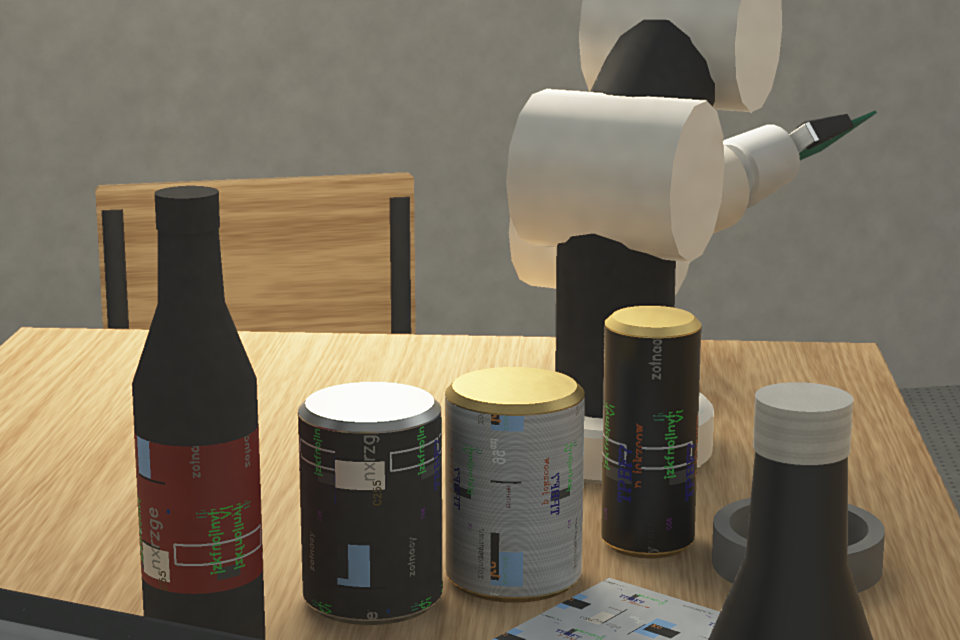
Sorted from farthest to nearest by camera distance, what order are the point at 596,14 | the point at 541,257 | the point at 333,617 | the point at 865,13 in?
1. the point at 865,13
2. the point at 541,257
3. the point at 596,14
4. the point at 333,617

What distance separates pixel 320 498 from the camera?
0.962 m

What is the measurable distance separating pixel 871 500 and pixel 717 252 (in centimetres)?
314.0

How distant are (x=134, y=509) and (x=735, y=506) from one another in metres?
0.356

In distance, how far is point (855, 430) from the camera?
1274 millimetres

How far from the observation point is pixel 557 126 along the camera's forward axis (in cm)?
115.5

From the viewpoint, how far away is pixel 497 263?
13.646 feet

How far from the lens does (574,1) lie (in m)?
4.043

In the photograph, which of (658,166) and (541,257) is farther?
(541,257)

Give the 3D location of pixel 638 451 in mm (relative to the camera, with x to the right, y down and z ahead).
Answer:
(87, 72, 1041)

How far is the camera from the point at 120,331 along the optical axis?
1511 millimetres

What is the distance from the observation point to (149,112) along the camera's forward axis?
3914 millimetres

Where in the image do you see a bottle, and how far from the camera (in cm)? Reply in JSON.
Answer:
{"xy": [197, 435], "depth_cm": 89.4}

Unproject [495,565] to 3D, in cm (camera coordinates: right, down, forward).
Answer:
(0.8, 12.9, 99.4)

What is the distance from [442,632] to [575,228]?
0.300 meters

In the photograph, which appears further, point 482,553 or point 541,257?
point 541,257

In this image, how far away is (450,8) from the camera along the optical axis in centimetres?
399.0

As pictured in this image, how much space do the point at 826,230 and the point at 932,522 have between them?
325.1 centimetres
